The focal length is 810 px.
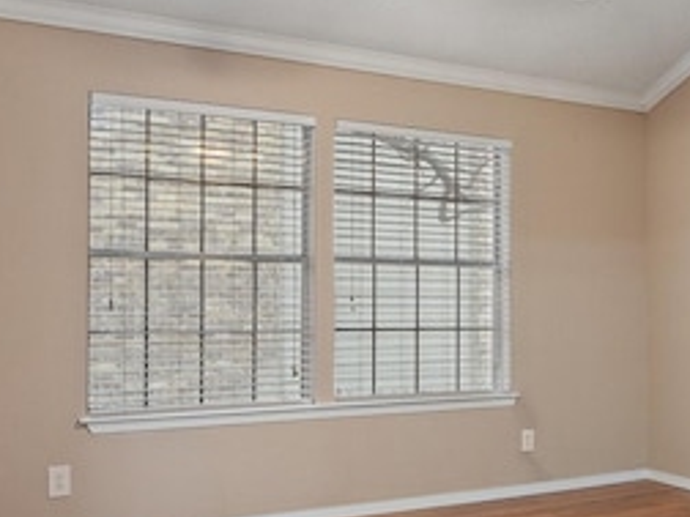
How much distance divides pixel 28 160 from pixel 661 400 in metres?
3.66

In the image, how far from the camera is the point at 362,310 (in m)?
4.23

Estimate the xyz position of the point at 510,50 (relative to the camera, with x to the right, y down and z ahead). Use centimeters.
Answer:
(91, -111, 434)

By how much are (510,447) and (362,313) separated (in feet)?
3.79

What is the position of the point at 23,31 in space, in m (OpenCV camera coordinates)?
(-1.33, -0.95, 3.67)

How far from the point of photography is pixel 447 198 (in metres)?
4.48

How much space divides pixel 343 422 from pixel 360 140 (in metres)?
1.46

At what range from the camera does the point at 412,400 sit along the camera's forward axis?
4206 millimetres

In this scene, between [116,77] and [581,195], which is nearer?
[116,77]

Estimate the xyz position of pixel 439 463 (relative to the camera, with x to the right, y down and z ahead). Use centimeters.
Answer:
(52, 111, 424)

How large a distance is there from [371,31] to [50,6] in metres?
1.43

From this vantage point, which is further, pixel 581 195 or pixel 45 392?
pixel 581 195

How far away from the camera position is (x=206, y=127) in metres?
3.99

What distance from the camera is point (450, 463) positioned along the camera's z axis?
4.26 meters

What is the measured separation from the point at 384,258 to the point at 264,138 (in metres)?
0.87

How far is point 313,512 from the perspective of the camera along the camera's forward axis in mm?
3968

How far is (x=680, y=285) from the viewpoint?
15.1 ft

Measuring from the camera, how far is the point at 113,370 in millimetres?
3738

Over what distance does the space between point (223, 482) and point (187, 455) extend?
0.22m

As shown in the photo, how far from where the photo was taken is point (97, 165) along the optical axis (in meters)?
3.79

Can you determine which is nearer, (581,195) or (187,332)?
(187,332)
